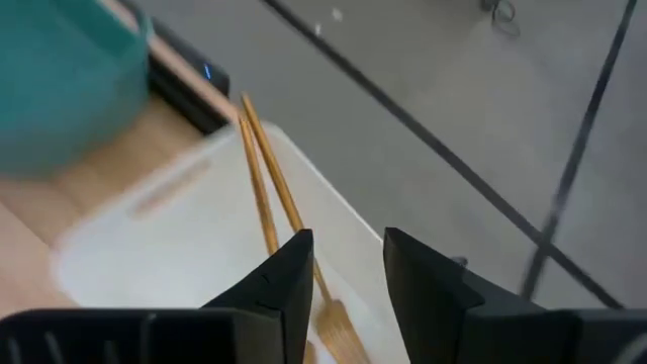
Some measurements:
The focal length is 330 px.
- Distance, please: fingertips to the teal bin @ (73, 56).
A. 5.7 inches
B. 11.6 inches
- B
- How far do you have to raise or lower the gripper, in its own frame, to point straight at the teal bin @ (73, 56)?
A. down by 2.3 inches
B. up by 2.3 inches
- B
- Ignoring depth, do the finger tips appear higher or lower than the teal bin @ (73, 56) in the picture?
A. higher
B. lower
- B
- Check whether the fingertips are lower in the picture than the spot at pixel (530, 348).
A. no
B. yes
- A
